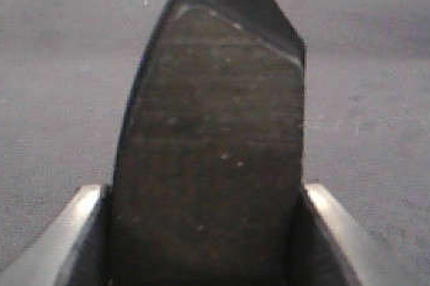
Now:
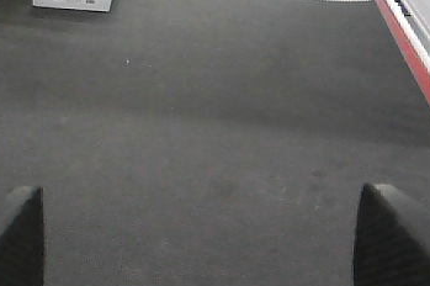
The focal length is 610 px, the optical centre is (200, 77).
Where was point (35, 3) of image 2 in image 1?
out of view
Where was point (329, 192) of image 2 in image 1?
[369, 116]
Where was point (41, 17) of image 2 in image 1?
out of view
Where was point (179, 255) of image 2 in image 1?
hidden
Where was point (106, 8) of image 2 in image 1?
out of view
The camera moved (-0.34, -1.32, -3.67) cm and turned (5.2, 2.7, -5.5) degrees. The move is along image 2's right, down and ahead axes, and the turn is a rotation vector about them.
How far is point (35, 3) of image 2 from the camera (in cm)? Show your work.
In image 1: out of view, so can't triangulate
Estimated depth ≈ 110.0 cm
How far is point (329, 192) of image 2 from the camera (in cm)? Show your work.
In image 1: (369, 116)
Lens distortion: small
With the camera's turn undone = (369, 116) rotated by (-5.2, -2.7, 5.5) degrees = (333, 186)
Disparity in y = 186 - 192 = -6 px, too small to triangulate
Estimated depth ≈ 65.8 cm
